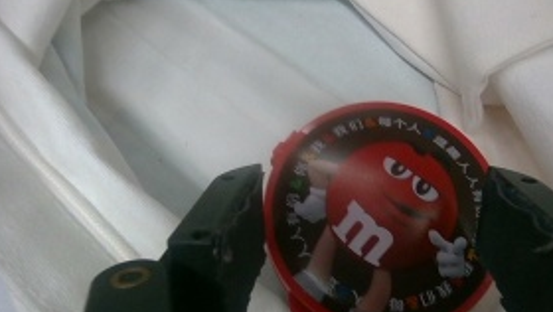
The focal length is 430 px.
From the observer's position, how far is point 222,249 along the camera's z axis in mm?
74

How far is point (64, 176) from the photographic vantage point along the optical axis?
0.15 m

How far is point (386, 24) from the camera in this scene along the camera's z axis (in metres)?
0.21

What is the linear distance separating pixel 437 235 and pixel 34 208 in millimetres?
120

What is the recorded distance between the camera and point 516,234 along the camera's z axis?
80 millimetres

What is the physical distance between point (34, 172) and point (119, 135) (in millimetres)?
62

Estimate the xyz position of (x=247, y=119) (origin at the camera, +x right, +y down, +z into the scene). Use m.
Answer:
(-0.012, -0.017, 0.205)

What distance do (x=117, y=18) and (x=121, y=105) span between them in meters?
0.05

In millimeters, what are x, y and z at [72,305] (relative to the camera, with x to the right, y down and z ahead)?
(-55, 41, 122)

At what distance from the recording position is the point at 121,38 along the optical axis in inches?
8.78

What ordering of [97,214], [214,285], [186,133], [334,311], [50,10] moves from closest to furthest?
[214,285]
[334,311]
[97,214]
[50,10]
[186,133]

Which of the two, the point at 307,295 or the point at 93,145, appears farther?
the point at 93,145

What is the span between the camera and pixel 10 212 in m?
0.13

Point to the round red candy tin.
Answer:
(382, 226)

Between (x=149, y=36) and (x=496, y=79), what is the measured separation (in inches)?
6.42

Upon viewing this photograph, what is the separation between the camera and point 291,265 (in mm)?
121

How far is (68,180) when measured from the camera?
148 mm

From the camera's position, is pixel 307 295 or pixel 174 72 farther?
pixel 174 72
